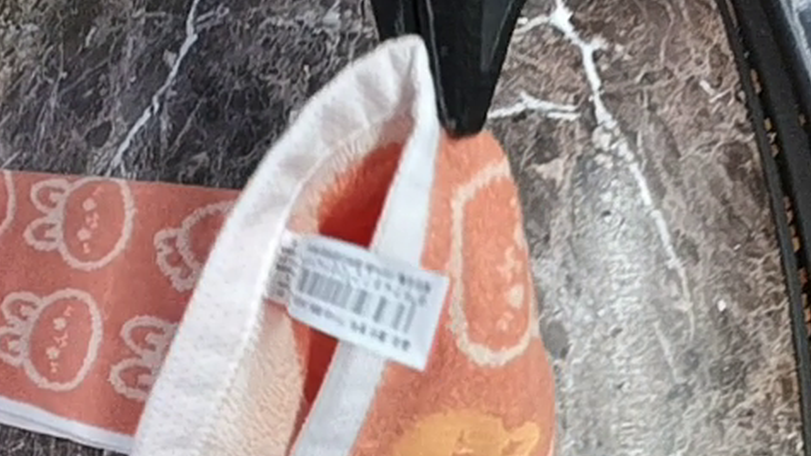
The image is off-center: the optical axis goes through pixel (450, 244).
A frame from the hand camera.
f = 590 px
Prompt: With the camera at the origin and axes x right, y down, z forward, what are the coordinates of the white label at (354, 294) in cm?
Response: (-1.9, 1.0, 11.1)

